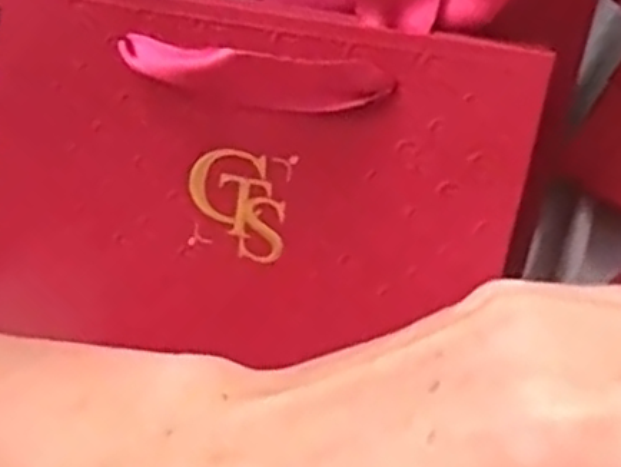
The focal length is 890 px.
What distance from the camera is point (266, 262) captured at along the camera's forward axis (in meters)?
0.238

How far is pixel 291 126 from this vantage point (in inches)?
8.74

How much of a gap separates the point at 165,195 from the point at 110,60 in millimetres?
38

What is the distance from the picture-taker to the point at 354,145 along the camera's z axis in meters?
0.224

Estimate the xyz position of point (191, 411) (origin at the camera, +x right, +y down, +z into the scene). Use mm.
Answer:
(-24, 36, 181)

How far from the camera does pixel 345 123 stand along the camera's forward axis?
8.70 inches

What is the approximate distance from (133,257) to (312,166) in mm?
55

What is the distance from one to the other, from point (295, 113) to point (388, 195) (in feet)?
0.105

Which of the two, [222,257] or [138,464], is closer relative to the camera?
[138,464]

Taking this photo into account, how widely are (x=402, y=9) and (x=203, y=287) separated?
0.089 meters

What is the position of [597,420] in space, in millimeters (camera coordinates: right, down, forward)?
(41, 27, 137)

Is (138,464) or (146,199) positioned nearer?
(138,464)

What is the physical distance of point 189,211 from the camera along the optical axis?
9.28 inches

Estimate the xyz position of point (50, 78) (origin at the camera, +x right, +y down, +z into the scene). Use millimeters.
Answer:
(-68, -41, 225)

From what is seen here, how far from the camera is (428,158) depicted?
0.224 meters

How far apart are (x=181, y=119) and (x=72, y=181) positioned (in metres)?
0.035

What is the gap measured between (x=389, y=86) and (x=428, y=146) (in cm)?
1.9

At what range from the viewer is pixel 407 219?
231 mm

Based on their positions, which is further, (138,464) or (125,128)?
(125,128)

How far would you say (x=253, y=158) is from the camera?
0.229 m

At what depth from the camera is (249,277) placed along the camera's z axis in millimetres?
239
